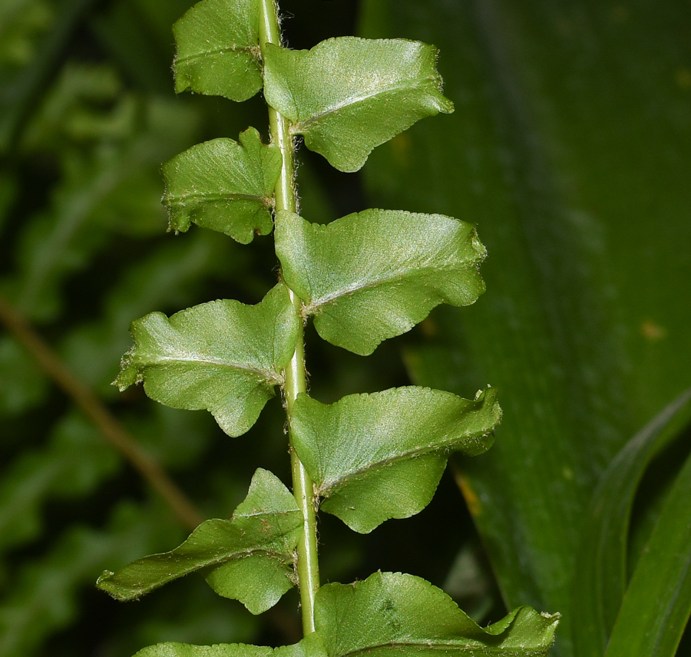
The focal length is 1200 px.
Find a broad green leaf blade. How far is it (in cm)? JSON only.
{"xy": [387, 447], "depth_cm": 13.4}
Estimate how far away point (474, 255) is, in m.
0.132
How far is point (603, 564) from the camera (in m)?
0.151
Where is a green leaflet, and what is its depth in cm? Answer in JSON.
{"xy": [378, 271], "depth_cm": 13.5}
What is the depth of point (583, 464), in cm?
17.6
